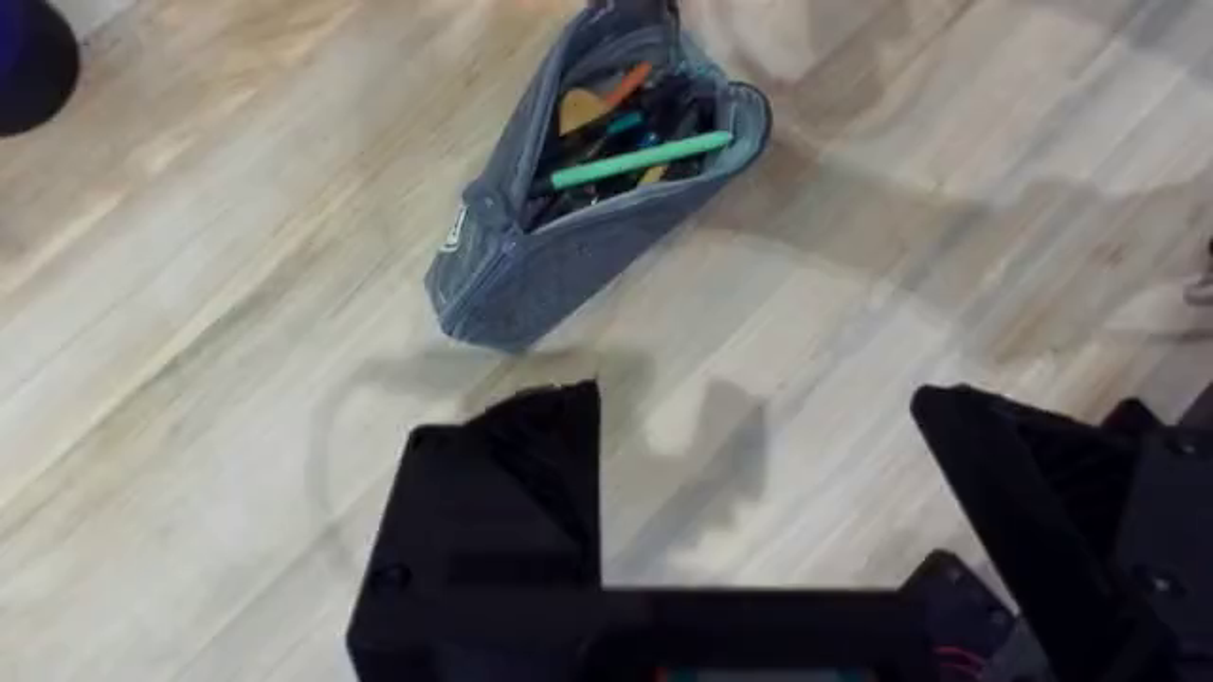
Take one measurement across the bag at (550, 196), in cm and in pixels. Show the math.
Physical size ~ 22.7 cm
Edge pixels: (435, 308), (701, 53)
Size in the image = sqrt((701 - 435)**2 + (308 - 53)**2) = 368 px
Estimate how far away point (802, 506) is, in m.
0.450
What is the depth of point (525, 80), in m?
0.452
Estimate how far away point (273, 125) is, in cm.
43.2
